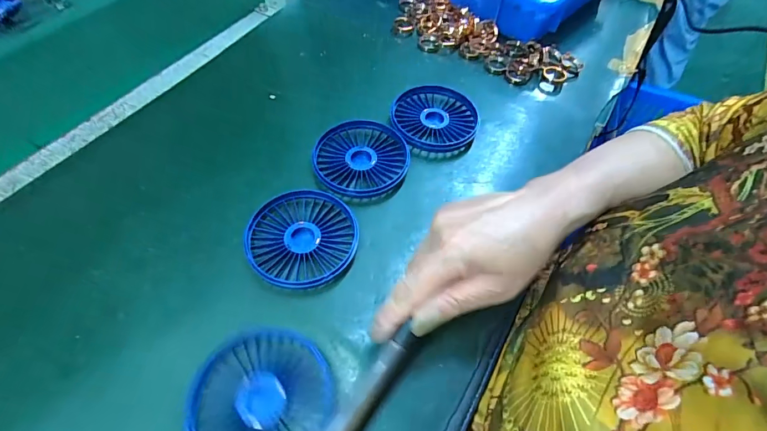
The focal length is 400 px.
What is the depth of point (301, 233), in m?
0.318
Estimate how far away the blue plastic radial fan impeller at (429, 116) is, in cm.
40.9
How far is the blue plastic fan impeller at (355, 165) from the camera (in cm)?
37.2
